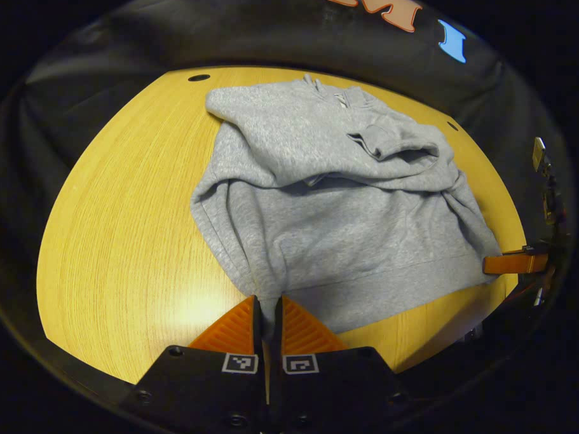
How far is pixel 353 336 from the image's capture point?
0.469 feet

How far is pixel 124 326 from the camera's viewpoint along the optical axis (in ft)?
0.361

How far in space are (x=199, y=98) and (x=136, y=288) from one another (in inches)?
14.16

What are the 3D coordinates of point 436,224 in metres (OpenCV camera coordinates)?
(0.195, 0.011, 0.218)

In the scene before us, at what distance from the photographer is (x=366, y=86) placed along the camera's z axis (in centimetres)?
47.8

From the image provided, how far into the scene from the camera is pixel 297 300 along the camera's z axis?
15.0cm

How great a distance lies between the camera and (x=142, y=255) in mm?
149

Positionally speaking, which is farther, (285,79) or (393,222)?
(285,79)

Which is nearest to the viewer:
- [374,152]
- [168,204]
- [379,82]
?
[168,204]

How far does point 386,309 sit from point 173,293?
0.189m

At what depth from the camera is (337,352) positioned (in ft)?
0.225

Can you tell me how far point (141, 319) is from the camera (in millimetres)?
119

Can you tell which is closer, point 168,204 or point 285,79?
point 168,204

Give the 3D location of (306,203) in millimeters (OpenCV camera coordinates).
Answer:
(16, -15, 196)

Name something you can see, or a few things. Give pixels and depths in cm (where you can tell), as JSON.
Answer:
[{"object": "black cloth wall", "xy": [271, 41]}, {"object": "desk", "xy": [119, 225], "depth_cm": 15.6}, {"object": "grey hoodie", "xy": [335, 213], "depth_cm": 19.8}]

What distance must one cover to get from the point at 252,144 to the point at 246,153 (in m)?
0.015

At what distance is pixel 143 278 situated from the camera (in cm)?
13.9

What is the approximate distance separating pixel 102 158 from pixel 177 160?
139mm
